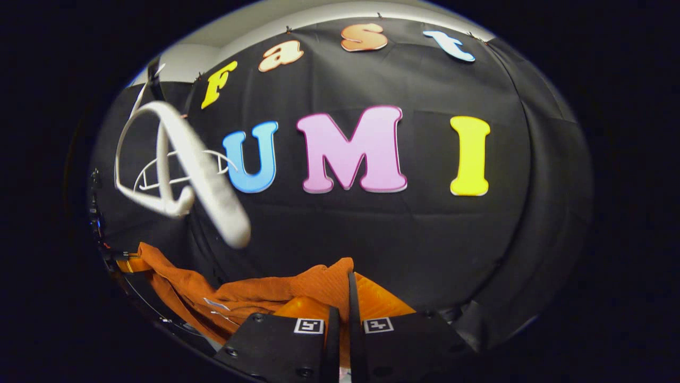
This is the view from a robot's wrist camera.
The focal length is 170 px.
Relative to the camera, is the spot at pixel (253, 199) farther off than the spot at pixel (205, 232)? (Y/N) N
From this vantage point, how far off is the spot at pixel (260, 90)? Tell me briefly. 20.8 inches, roughly.
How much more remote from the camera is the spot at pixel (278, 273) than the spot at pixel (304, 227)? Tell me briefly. The spot at pixel (278, 273) is 3.9 inches farther back.
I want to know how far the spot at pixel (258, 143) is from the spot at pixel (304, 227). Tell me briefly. That's roughly 15.9 inches.
